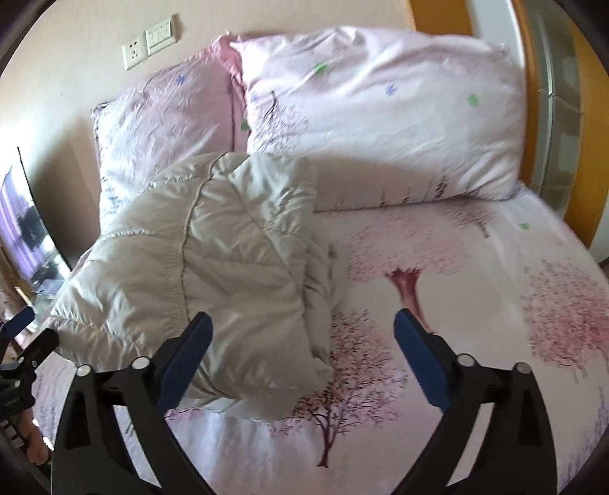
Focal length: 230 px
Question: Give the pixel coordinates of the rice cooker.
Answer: I don't see a rice cooker.

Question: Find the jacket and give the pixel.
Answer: (228, 275)

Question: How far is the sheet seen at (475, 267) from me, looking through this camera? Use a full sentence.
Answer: The sheet seen at (475, 267) has a depth from the camera of 22.5 centimetres.

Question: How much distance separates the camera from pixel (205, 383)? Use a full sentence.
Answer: The camera depth at pixel (205, 383) is 10.5 centimetres.

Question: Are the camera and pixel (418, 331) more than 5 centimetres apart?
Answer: Yes.

